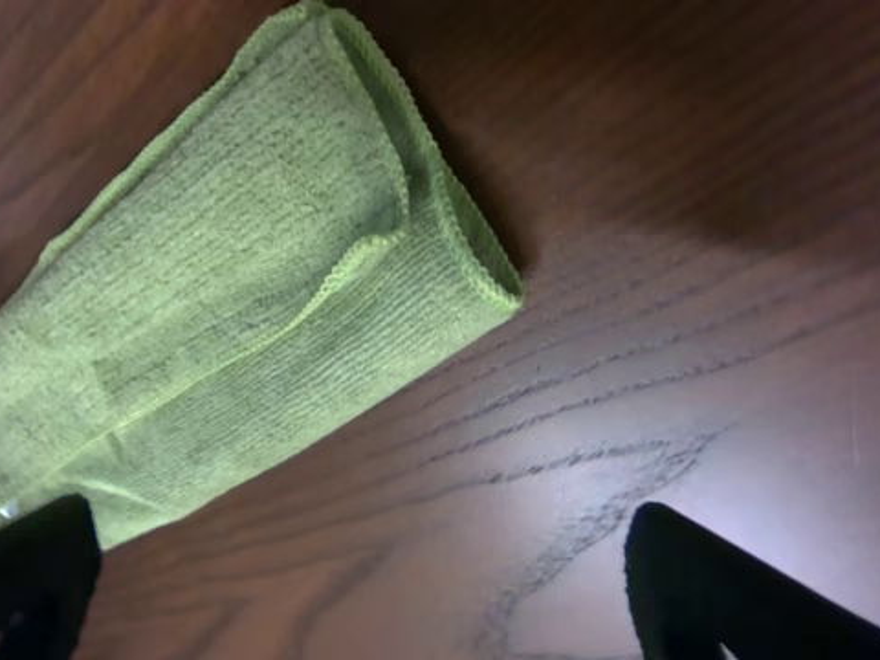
**I want to touch the cloth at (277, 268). How should I move, in my own frame (centimeters)?**
2.3 cm left / 1.5 cm up / 9.1 cm forward

